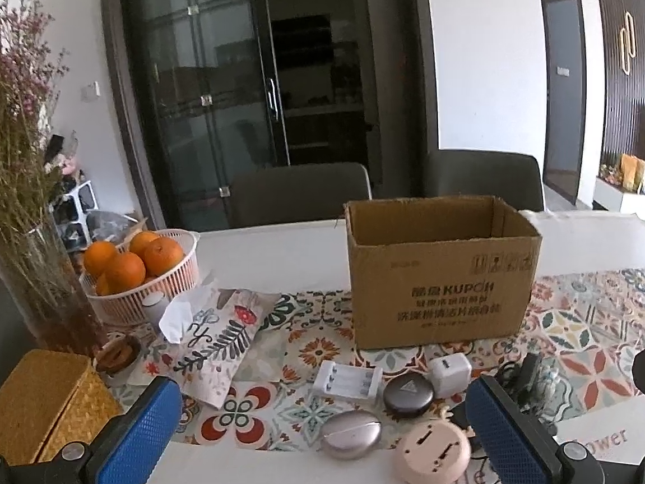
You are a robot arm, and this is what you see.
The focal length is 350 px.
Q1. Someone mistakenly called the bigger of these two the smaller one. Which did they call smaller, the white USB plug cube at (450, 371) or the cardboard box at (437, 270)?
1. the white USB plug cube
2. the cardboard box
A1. 2.

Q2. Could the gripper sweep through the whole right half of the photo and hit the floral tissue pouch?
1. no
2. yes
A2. 1.

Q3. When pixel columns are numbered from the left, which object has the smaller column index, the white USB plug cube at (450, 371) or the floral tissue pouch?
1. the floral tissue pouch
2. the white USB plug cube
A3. 1.

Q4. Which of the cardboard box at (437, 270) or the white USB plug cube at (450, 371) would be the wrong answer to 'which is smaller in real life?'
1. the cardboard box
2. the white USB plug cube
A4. 1.

